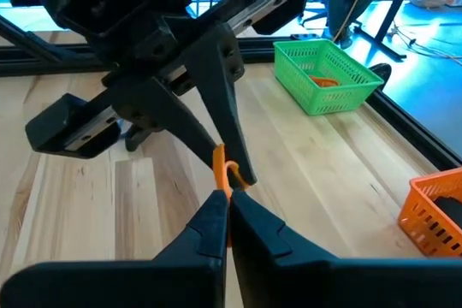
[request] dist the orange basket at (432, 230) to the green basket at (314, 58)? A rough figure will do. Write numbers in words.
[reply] thirty-five centimetres
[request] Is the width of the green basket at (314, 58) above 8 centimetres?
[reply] yes
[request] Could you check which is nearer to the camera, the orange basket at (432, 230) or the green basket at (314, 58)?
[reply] the orange basket
